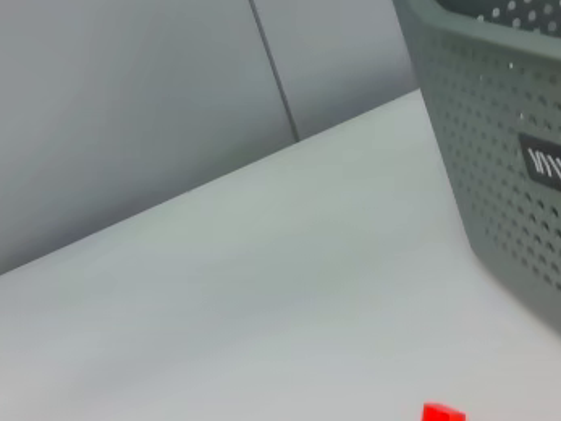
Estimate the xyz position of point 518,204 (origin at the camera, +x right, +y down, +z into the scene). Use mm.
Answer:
(106, -3, 452)

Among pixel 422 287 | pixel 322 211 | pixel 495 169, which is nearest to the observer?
pixel 495 169

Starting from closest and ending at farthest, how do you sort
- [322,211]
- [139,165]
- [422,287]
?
[422,287] → [322,211] → [139,165]

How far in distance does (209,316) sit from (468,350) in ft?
0.570

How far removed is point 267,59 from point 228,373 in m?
0.368

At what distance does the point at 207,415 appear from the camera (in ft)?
1.686

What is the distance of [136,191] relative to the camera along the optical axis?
828 millimetres

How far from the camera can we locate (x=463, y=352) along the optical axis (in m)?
0.496

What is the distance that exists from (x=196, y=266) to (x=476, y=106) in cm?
28.5

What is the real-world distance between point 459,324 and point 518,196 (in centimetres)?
9.7

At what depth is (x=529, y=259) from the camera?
1.535 feet

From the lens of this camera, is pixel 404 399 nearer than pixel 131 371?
Yes

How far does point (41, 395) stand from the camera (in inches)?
23.02

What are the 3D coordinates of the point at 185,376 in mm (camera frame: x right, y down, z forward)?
(-54, 93, 553)

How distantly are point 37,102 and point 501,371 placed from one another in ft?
1.490

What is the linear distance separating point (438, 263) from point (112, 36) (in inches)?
13.79

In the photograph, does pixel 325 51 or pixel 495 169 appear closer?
pixel 495 169

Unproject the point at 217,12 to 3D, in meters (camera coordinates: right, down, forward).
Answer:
(-0.052, -0.165, 0.808)

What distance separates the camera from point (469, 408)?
1.498 ft

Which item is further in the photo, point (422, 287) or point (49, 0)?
point (49, 0)

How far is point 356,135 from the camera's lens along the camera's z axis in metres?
0.804

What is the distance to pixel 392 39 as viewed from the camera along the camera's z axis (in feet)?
2.858

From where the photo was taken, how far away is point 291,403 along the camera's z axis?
0.500 m
